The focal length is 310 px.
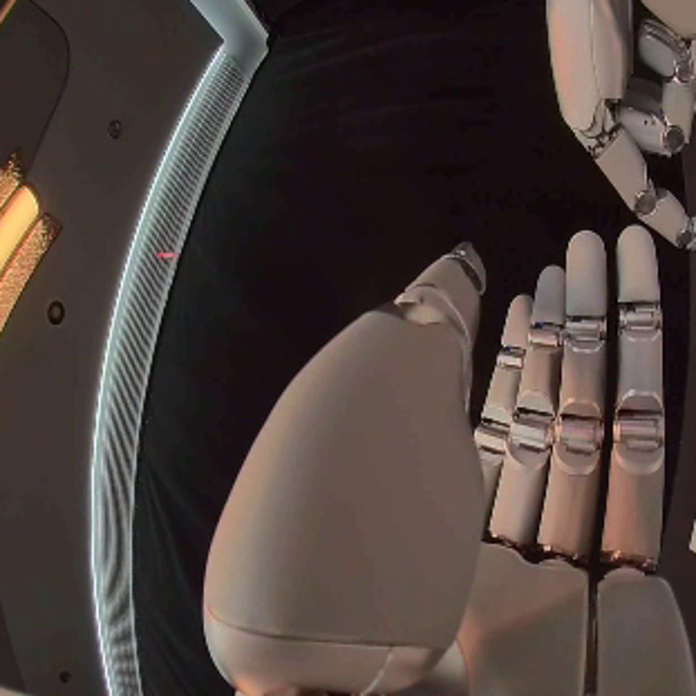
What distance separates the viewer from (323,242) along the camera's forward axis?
79.0 centimetres

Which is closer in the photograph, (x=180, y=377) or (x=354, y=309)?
(x=354, y=309)

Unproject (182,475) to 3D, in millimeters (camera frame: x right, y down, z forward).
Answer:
(-601, 344, 988)

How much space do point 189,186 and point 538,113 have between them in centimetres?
137.2

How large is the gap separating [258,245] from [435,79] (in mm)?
652

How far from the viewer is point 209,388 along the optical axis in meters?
0.965

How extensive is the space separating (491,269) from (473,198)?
144mm

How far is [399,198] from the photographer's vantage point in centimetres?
68.9

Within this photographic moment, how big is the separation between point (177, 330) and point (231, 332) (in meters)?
0.384

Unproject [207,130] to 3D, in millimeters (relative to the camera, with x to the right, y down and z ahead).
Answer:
(-707, -803, 1273)

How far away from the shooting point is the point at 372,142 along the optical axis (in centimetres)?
77.3

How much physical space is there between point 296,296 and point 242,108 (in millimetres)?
1004

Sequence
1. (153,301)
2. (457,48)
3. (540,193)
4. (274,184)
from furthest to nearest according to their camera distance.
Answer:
1. (153,301)
2. (274,184)
3. (457,48)
4. (540,193)

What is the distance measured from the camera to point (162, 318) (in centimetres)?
125.4

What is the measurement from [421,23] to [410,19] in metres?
0.064

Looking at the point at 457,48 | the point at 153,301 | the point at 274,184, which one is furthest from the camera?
the point at 153,301

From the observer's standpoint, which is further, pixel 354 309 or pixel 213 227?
pixel 213 227

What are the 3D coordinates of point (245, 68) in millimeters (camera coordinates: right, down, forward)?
(-597, -1131, 1323)

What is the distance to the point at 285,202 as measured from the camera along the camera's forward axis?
3.005 ft

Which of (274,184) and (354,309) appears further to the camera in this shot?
(274,184)

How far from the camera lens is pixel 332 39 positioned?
1.025 m

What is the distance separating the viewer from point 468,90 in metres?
0.644

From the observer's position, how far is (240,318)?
927 mm
